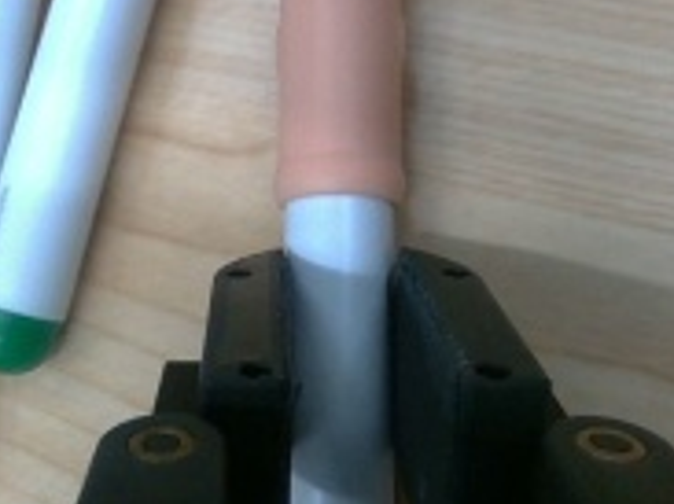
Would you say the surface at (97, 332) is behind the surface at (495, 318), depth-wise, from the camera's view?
yes
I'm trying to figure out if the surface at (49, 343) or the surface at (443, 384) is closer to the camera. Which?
the surface at (443, 384)
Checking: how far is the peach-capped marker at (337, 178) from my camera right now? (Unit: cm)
9.3 cm
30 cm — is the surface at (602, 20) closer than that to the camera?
yes
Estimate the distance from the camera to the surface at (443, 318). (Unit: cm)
8.0 cm
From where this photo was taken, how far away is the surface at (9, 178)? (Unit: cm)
11.5 cm
